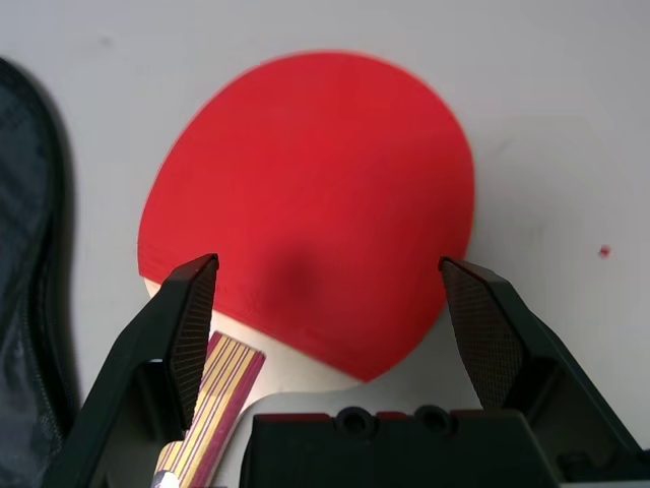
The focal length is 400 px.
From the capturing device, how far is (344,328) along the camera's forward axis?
0.636 feet

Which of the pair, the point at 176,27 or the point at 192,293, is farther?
the point at 176,27

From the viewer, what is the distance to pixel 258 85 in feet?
0.718

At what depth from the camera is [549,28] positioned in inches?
8.21

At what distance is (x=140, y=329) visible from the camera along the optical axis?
3.41 inches

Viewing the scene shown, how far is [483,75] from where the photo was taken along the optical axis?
21.0 cm

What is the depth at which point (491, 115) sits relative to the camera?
0.207 metres

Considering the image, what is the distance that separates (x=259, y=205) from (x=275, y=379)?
8.8 cm

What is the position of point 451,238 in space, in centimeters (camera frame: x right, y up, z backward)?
(6.4, 0.3, -19.5)

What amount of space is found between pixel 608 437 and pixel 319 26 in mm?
225

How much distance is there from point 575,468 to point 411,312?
0.118 metres

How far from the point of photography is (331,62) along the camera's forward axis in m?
0.215

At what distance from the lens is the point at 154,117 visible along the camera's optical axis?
0.228 m

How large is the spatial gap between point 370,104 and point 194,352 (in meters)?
0.158

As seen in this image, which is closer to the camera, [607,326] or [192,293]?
[192,293]

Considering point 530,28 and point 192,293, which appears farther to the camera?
point 530,28

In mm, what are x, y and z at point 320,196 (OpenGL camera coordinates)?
(0, 24, -204)

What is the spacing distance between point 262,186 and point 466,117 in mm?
112

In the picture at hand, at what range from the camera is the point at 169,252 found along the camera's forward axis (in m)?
0.208

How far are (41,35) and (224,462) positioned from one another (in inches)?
10.65

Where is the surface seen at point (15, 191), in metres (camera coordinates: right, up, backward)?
(-0.173, 0.030, -0.225)
